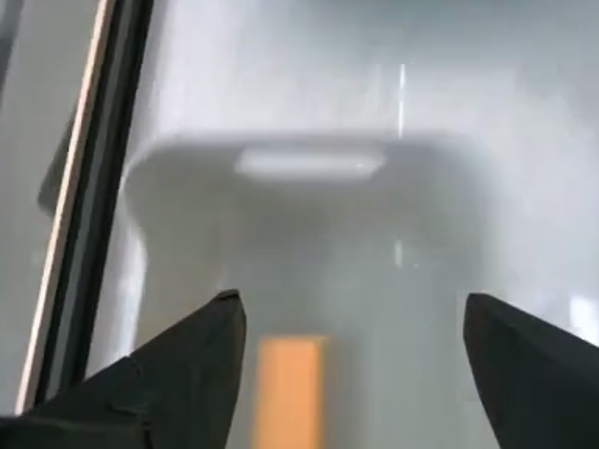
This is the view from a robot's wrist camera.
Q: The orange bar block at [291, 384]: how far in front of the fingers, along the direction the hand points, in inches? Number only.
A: 3.7
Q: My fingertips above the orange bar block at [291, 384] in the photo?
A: yes
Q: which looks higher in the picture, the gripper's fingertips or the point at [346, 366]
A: the gripper's fingertips
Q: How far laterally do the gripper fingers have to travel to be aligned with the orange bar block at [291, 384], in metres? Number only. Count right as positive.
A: -0.019
